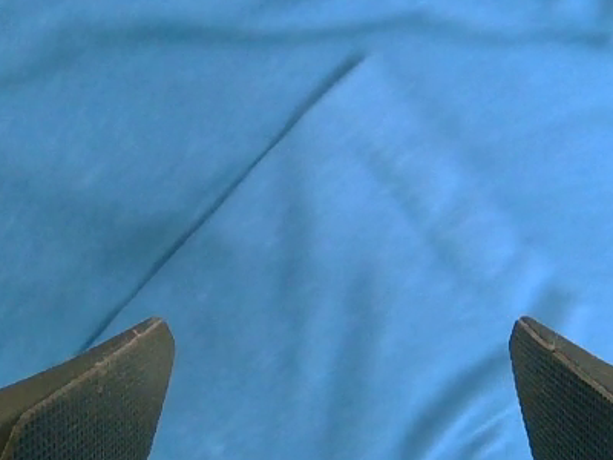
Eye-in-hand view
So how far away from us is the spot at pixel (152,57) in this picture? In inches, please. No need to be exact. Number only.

8

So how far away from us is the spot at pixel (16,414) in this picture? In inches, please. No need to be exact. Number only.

4

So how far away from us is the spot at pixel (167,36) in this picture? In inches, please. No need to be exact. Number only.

8

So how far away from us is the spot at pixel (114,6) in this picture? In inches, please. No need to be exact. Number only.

8

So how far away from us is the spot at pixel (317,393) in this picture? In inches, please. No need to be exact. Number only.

10

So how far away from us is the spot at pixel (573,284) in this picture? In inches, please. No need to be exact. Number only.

11

